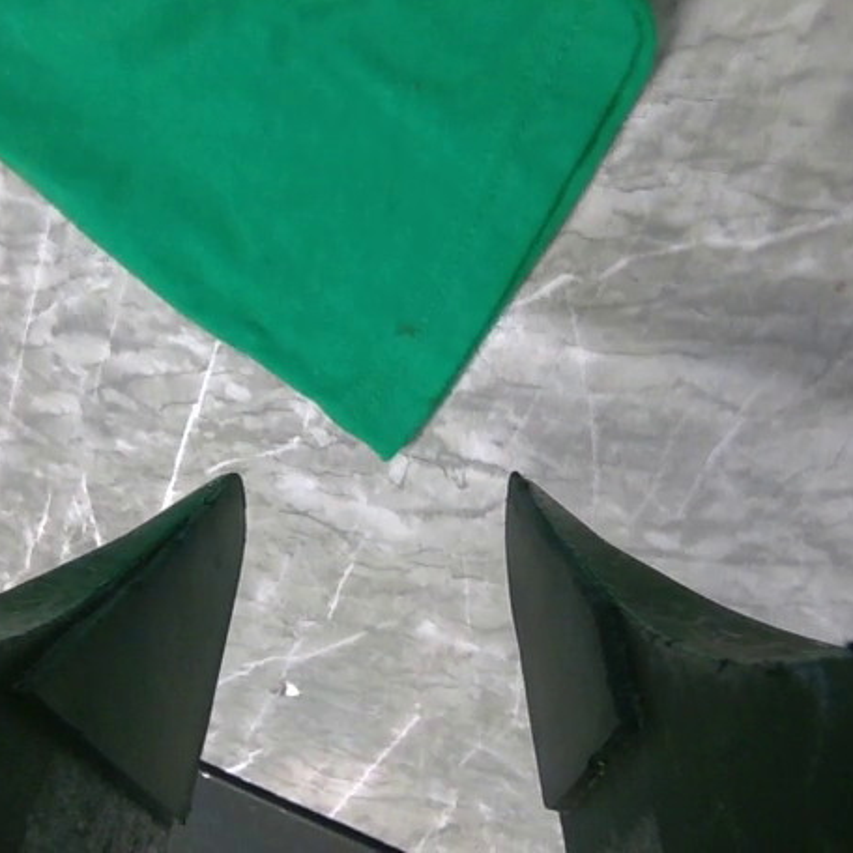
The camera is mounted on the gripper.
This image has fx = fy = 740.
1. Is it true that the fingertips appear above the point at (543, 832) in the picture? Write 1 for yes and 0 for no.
1
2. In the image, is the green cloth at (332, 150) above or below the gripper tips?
above
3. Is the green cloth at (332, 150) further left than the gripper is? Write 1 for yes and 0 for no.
1
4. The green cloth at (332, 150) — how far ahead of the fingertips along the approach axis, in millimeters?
100
